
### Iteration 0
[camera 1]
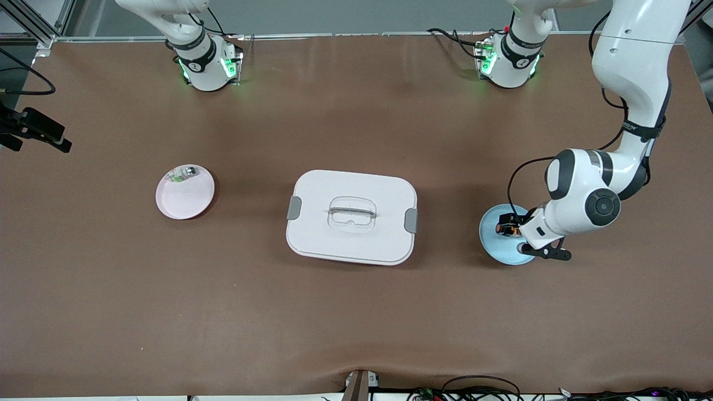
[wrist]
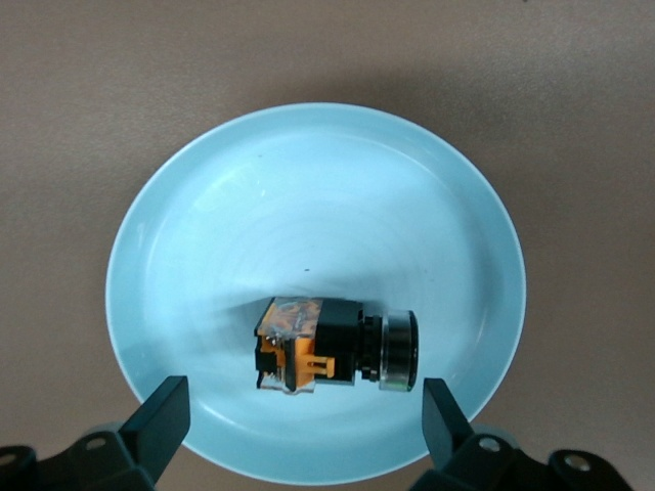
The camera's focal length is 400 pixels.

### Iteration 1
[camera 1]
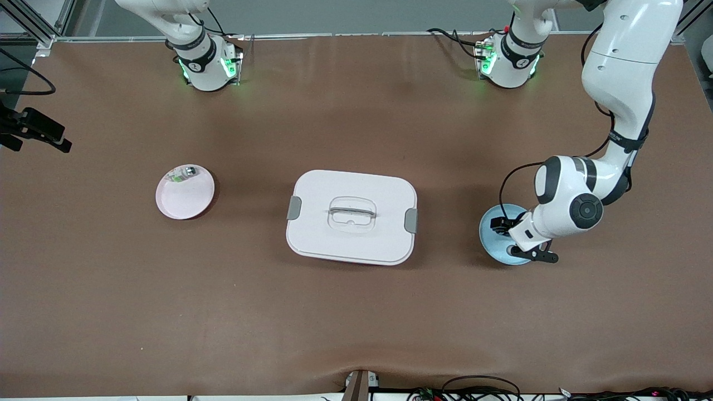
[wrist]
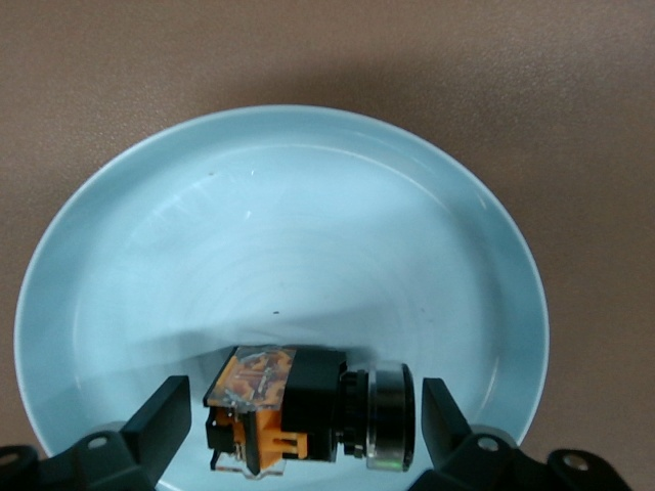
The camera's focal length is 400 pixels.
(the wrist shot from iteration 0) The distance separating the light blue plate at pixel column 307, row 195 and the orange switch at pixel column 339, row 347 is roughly 6.6 cm.
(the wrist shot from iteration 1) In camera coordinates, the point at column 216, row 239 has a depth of 13.9 cm.
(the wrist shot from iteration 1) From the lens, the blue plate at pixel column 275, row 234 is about 14.0 cm away.
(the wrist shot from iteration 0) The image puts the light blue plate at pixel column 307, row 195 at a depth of 17.3 cm.
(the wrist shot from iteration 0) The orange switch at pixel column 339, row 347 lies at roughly 15.9 cm from the camera.
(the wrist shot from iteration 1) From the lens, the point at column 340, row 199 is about 13.6 cm away.
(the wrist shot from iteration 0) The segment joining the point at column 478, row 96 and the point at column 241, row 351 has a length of 16.1 cm.
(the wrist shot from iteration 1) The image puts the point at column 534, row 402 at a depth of 14.8 cm.
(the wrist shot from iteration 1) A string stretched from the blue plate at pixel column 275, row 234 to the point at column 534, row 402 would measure 11.5 cm.
